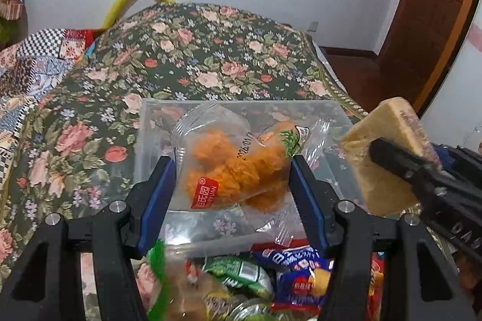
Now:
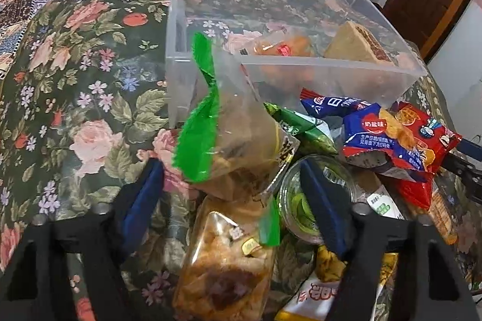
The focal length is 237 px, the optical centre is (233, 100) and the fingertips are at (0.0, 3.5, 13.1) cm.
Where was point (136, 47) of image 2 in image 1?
[118, 185]
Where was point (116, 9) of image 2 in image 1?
[98, 138]
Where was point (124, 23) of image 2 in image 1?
[106, 159]
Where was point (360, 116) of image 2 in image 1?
[292, 279]
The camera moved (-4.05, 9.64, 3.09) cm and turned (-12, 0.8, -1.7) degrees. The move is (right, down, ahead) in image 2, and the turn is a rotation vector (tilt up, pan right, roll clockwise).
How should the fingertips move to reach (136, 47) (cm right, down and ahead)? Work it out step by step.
In image 1: (118, 185)
Lens distortion: too large to triangulate
Depth by eye ≈ 21.7 cm
Right of the camera ≈ -9.7 cm
Down from the camera ≈ -5.2 cm
From the fingertips = (right, down, depth) − fingertips = (-9.7, -5.2, 21.7) − (0.0, 3.5, 13.1) = (-9.7, -8.7, 8.6) cm
Between the fingers? no
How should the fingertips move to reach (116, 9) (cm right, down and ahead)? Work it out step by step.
In image 1: (98, 138)
Lens distortion: too large to triangulate
Depth by eye ≈ 24.6 cm
Right of the camera ≈ -14.2 cm
Down from the camera ≈ -11.0 cm
From the fingertips = (right, down, depth) − fingertips = (-14.2, -11.0, 24.6) − (0.0, 3.5, 13.1) = (-14.2, -14.5, 11.5) cm
Between the fingers? no
